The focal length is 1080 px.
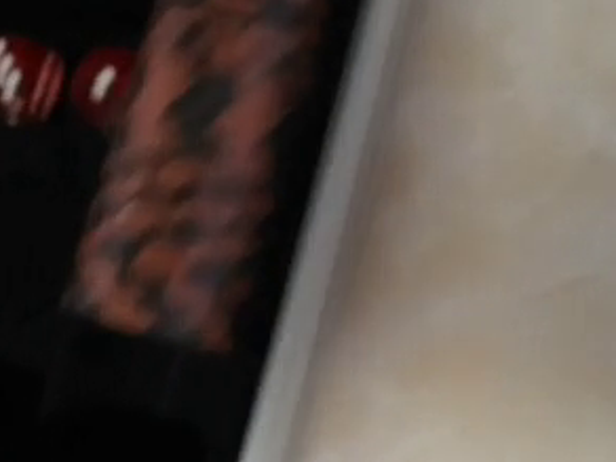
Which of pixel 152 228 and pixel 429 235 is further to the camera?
pixel 429 235

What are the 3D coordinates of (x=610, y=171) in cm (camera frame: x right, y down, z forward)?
(6.7, -1.3, 23.6)

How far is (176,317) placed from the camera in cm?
20.3

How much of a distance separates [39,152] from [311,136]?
0.240 ft

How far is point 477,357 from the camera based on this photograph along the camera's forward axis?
231 millimetres

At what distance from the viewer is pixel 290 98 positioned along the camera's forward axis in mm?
217

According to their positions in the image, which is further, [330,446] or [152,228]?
[330,446]

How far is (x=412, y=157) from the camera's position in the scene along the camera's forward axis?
0.807 ft

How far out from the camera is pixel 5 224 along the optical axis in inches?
10.03

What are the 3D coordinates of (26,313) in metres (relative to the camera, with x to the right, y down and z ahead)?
(-0.066, 0.019, 0.246)

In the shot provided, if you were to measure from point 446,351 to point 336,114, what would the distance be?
0.057 m

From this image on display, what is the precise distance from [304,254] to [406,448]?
0.051 m

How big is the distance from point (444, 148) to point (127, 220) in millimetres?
77

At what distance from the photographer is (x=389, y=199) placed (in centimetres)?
24.4

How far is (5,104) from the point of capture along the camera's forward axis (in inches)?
9.83

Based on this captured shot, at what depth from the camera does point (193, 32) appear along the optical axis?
215mm

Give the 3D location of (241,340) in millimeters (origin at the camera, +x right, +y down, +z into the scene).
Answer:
(-13, 22, 211)

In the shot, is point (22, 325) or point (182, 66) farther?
point (22, 325)

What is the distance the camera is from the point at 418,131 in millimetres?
247

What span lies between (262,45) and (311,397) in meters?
0.077

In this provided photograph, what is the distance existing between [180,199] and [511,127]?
0.266 feet
